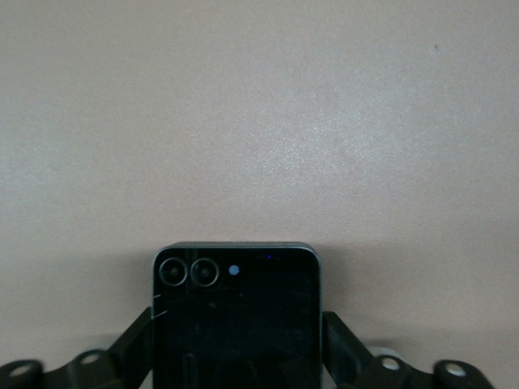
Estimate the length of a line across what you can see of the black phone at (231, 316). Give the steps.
Real size ≈ 7.0 cm
Endpoints: (152, 316), (320, 316)
Size in pixels = 320 − 152 = 168 px
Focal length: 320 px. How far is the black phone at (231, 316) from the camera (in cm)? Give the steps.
Depth = focal length × real size / size in pixels = 320 × 7.0 / 168 = 13.3 cm
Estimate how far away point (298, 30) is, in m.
0.145
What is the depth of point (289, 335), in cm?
12.9
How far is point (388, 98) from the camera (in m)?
0.142
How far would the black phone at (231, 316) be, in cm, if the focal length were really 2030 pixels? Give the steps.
Depth = focal length × real size / size in pixels = 2030 × 7.0 / 168 = 84.6 cm
